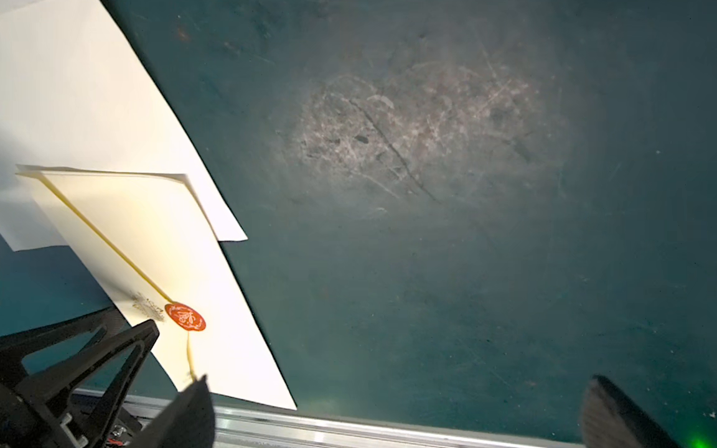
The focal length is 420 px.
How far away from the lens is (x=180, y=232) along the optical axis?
24.9 centimetres

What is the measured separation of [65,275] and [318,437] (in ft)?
0.762

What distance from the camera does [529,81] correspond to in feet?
0.444

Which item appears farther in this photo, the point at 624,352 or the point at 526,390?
the point at 526,390

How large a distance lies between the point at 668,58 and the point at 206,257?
0.240 m

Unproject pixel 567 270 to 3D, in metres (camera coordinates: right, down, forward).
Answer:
(0.095, 0.019, 0.186)

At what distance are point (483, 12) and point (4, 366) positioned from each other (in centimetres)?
29.6

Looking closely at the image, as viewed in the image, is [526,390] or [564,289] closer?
[564,289]

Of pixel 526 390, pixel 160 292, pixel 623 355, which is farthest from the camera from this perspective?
pixel 160 292

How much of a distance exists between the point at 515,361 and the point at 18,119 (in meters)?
0.290

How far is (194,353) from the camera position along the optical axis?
1.144 ft

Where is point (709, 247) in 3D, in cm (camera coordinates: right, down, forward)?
(14.0, 0.8, 15.8)

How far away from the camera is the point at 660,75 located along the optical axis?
4.82 inches

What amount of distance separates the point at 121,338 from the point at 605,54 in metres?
0.303

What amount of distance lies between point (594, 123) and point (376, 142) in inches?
3.19

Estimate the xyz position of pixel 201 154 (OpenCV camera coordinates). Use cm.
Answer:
(-7.3, -3.2, 20.3)

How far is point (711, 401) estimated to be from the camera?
0.713ft

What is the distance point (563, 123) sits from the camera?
14.1 cm

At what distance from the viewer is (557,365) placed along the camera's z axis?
23.3cm

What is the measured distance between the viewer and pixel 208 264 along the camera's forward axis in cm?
26.2

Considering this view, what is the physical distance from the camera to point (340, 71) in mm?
153

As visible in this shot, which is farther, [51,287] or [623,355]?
[51,287]

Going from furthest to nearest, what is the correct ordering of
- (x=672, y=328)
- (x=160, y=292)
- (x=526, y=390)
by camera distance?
1. (x=160, y=292)
2. (x=526, y=390)
3. (x=672, y=328)
